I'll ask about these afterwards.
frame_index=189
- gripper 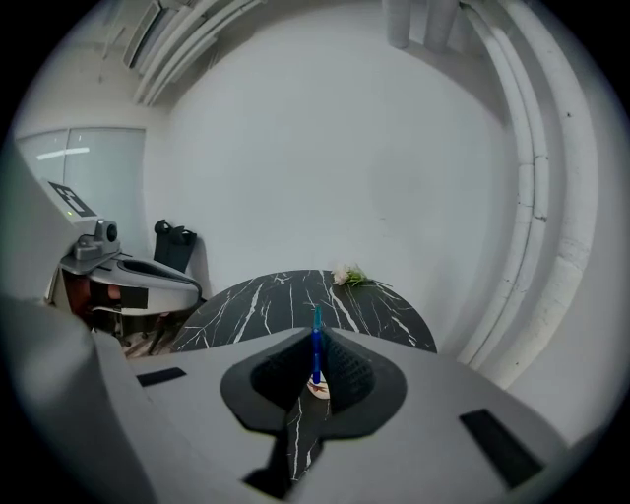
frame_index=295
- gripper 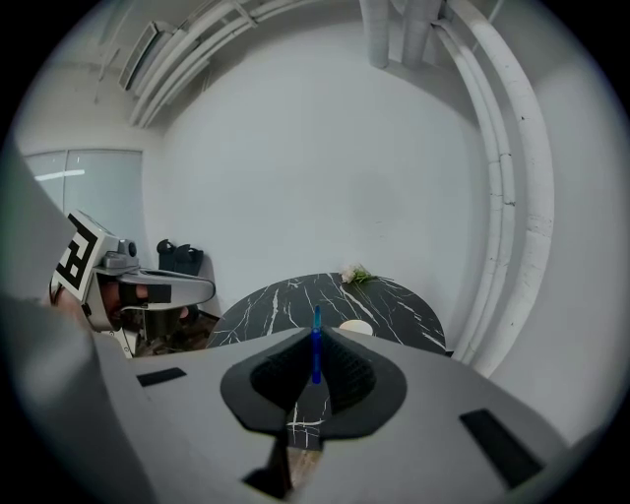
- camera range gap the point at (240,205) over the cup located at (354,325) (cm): 69.6
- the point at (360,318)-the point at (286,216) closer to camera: point at (360,318)
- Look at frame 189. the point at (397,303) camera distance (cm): 53.7
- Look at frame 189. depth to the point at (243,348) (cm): 6.8
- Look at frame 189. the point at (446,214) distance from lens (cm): 55.4
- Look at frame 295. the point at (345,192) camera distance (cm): 79.7
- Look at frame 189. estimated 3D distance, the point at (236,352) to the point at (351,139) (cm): 83.7
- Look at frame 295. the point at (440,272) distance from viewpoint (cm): 73.5
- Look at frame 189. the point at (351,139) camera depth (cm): 60.7
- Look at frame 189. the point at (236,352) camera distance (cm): 6.3
